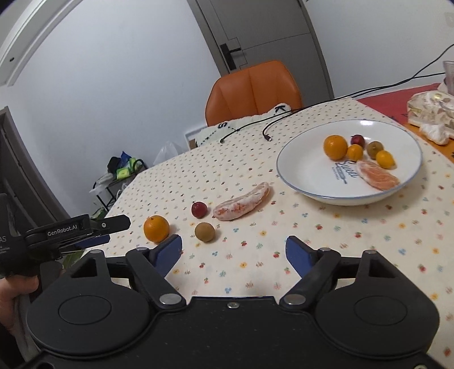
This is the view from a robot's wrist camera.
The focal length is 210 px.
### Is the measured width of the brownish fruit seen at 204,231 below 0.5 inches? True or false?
False

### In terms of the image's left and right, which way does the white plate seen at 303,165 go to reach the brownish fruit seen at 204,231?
Left

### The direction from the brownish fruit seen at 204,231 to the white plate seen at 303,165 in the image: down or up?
Up

